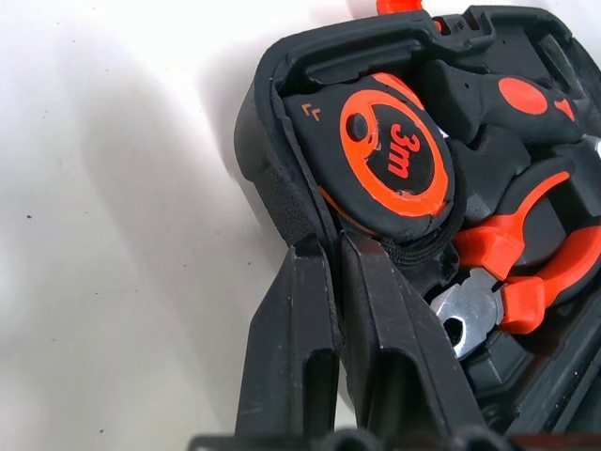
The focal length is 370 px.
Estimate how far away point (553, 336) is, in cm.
13.4
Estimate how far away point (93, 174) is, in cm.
12.4
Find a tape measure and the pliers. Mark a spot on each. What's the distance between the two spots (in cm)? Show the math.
Tape measure: pixel (374, 149), depth ≈ 11.0 cm
Pliers: pixel (474, 305), depth ≈ 12.1 cm
Offset in the image plane ≈ 6.0 cm
Depth offset = 12.1 - 11.0 = 1.1 cm
Straight-line distance = √(offset in the image plane² + depth offset²) = √(6.0² + 1.1²) = 6.1 cm
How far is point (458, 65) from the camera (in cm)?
15.3
